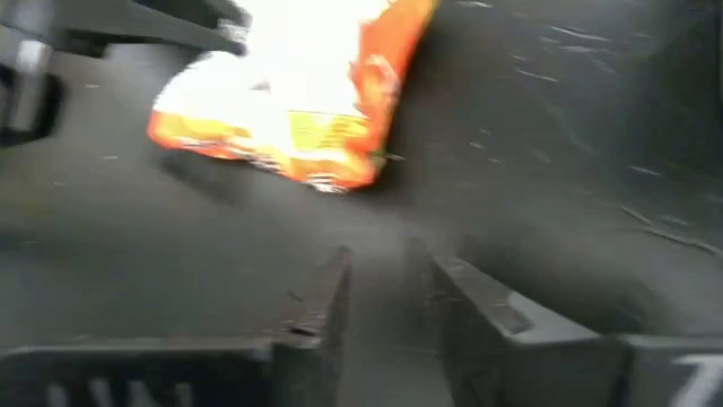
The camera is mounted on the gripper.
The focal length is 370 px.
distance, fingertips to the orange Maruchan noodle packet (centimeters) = 8
